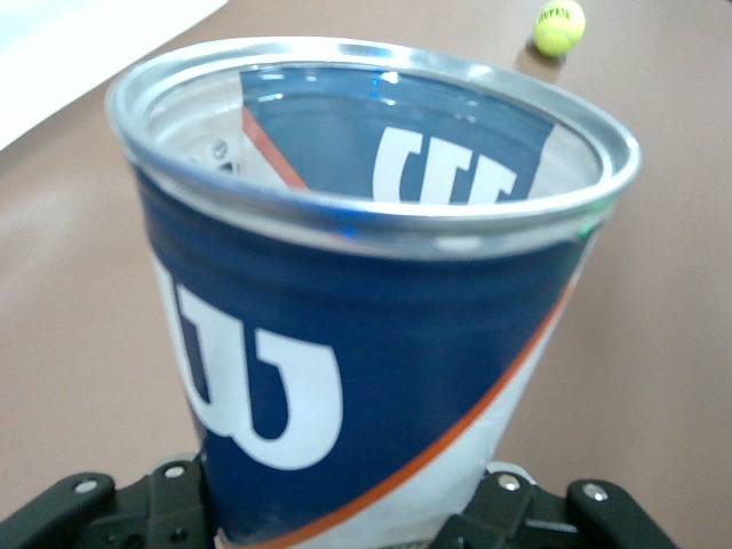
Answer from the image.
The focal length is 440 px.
Depth check: is the surface at [232, 124] in front of the can @ [366, 342] from the camera's point of view?
no
Does the camera see the surface at [378, 84] from a shorter distance than the surface at [549, 259]?
no
how far away is the surface at [428, 121] from the can @ [366, 342]
9.2 centimetres or so.
